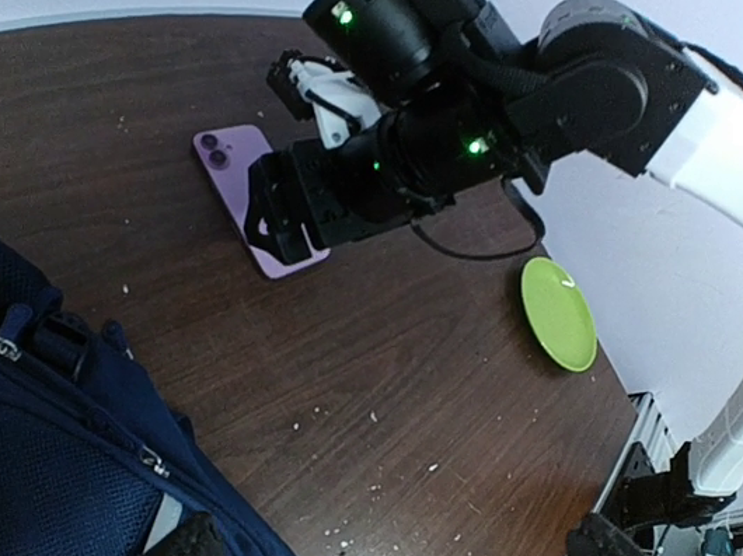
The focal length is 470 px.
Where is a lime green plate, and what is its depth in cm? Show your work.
Location: (555, 306)
Edge pixels: (531, 259), (586, 368)
Apparent span = sqrt((586 - 531)^2 + (368 - 259)^2) = 122 px
True span ≈ 15.1 cm
Depth = focal length * true span / apparent span = 470 * 15.1 / 122 = 58.2 cm
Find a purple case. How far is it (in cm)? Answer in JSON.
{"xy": [241, 144], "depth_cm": 38.2}
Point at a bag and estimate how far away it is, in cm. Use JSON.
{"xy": [66, 471], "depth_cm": 14.2}
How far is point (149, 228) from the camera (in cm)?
31.0
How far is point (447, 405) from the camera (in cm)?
40.9
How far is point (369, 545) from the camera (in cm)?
31.0
